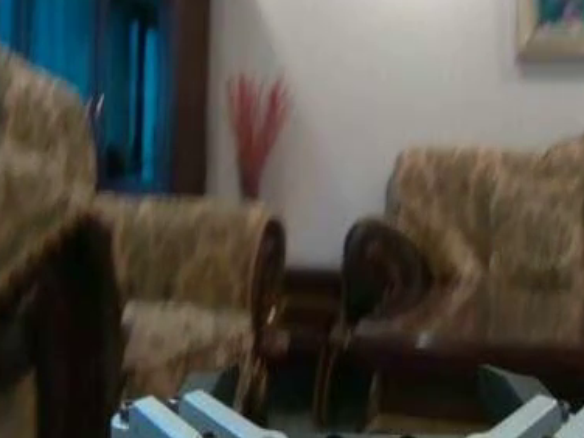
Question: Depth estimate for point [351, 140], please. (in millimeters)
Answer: About 2888 mm from the camera.

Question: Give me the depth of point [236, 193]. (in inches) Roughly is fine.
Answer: Roughly 121 in.

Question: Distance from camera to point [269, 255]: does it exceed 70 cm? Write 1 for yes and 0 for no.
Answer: 1

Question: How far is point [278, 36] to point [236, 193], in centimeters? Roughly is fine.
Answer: They're about 75 cm apart.

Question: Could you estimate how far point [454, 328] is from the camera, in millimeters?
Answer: Looks like 804 mm.

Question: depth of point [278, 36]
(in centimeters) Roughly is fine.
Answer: The camera is 303 cm from point [278, 36].

